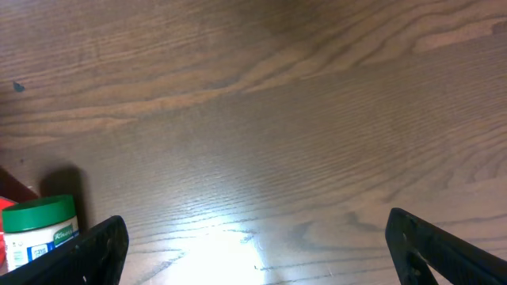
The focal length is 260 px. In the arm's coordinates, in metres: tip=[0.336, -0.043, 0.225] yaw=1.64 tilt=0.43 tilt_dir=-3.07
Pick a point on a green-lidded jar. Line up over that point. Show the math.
Green-lidded jar: at (40, 221)
Where the gripper would land: (252, 169)
Error right in the picture ~ -0.230 m
Error up in the picture ~ -0.050 m
Picture right, in the arm's axes = (cos(yaw), sin(yaw)) = (cos(1.64), sin(1.64)) = (-0.069, 0.998)
Picture up, in the arm's axes = (-sin(yaw), cos(yaw)) = (-0.998, -0.069)
Move = error right * picture right + error up * picture up = -0.230 * (-0.069, 0.998) + (-0.050) * (-0.998, -0.069) = (0.066, -0.226) m
Target = tip + move = (0.336, -0.043) + (0.066, -0.226) = (0.402, -0.269) m
Distance to move = sqrt(0.066**2 + (-0.226)**2) = 0.235 m
Lined up before the move (within 0.02 m)? 0.235 >= 0.02, so no
